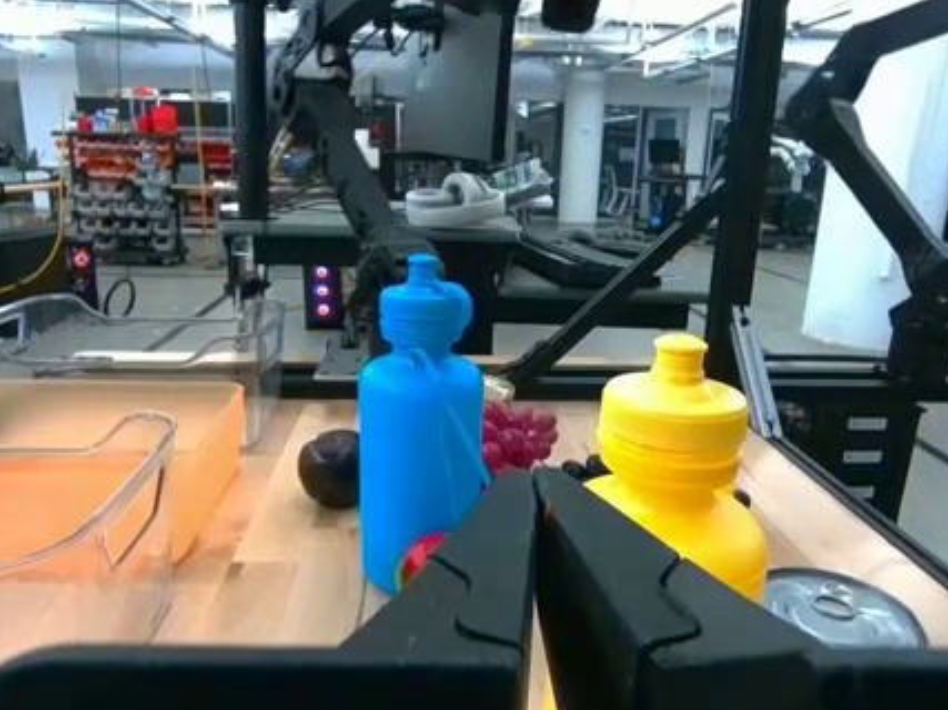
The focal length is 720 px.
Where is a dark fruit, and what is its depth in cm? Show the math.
Location: (331, 453)
Edge pixels: (328, 431), (328, 506)
Size in the image = 506 - 431 = 75 px
Actual size ~ 5.5 cm
Distance = focal length * actual size / size in the image = 720 * 5.5 / 75 = 52.8 cm
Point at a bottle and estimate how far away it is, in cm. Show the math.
Location: (420, 384)
Edge pixels: (360, 424), (480, 424)
Size in the image = 480 - 360 = 120 px
Actual size ~ 6.7 cm
Distance = focal length * actual size / size in the image = 720 * 6.7 / 120 = 40.2 cm
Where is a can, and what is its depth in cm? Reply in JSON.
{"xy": [840, 609], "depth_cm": 37.5}
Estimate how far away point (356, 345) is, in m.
0.88
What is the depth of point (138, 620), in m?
0.40
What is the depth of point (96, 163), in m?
4.75
